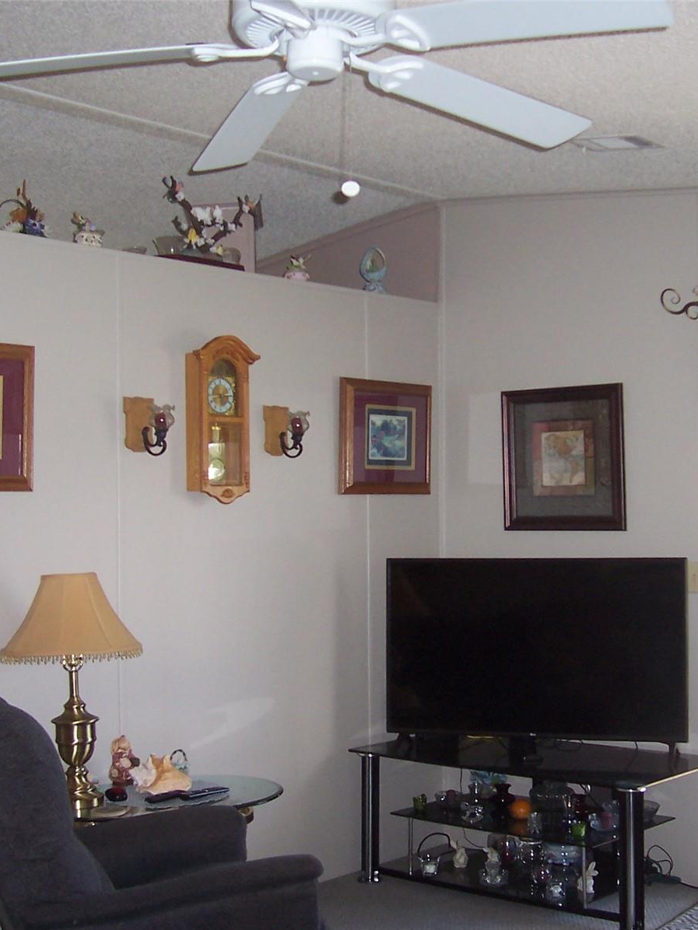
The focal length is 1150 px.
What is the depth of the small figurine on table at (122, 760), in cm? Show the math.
Endpoints: (125, 735), (120, 786)
Actual size: about 15.7 cm
Apparent size = sqrt((125 - 120)^2 + (786 - 735)^2) = 51 px
Distance from the camera = focal length * actual size / apparent size = 1150 * 15.7 / 51 = 354.0 cm
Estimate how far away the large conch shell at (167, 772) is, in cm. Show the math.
Endpoints: (145, 787), (190, 787)
Actual size: about 13.9 cm
Apparent size = 190 - 145 = 45 px
Distance from the camera = focal length * actual size / apparent size = 1150 * 13.9 / 45 = 355.2 cm
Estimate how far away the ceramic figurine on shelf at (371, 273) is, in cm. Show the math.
Endpoints: (375, 247), (370, 292)
Actual size: about 18.4 cm
Apparent size = sqrt((375 - 370)^2 + (292 - 247)^2) = 45 px
Distance from the camera = focal length * actual size / apparent size = 1150 * 18.4 / 45 = 470.2 cm
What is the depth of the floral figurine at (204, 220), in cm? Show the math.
Endpoints: (171, 220), (263, 220)
Actual size: about 33.0 cm
Apparent size = 263 - 171 = 92 px
Distance from the camera = focal length * actual size / apparent size = 1150 * 33.0 / 92 = 412.5 cm
